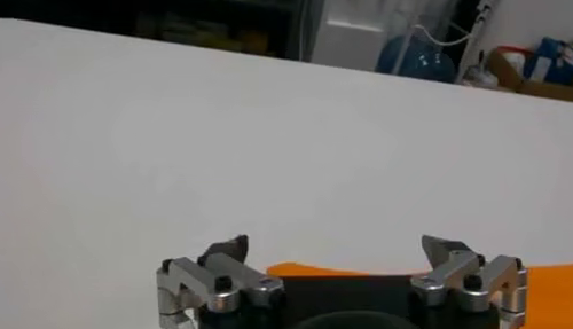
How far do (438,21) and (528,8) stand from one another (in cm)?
51.7

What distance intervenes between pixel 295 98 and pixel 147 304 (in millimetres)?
243

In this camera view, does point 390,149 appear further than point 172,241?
Yes

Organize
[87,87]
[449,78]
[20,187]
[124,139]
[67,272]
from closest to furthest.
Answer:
[67,272], [20,187], [124,139], [87,87], [449,78]

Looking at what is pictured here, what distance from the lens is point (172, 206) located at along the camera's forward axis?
263 mm

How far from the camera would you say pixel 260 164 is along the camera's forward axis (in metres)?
0.308

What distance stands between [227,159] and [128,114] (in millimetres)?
95

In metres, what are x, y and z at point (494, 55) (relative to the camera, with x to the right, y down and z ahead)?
(1.168, -0.610, 1.998)

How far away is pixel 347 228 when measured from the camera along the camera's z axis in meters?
0.273

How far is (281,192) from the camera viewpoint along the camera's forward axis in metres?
0.289

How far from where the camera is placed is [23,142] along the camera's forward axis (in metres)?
0.283

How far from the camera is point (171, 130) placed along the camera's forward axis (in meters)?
0.319

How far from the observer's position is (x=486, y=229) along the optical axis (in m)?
0.294

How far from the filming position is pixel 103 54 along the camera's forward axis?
38.5 cm

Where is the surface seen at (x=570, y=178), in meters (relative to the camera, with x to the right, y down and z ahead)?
(0.298, 0.015, 0.370)

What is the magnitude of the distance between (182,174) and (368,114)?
203 millimetres

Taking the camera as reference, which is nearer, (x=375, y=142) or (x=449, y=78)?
(x=375, y=142)

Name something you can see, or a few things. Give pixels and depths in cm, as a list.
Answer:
- worktop [234,145]: 31.9 cm
